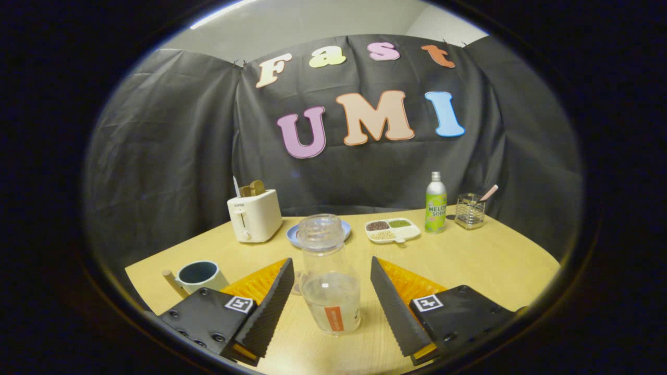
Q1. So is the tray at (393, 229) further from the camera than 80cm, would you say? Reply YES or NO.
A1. NO

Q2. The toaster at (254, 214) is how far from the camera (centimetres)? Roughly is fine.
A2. 47cm

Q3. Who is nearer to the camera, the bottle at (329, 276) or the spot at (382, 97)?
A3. the bottle at (329, 276)

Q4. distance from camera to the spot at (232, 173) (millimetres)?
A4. 951mm

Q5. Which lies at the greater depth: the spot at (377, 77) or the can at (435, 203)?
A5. the spot at (377, 77)

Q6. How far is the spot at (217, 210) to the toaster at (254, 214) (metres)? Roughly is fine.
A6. 0.56m

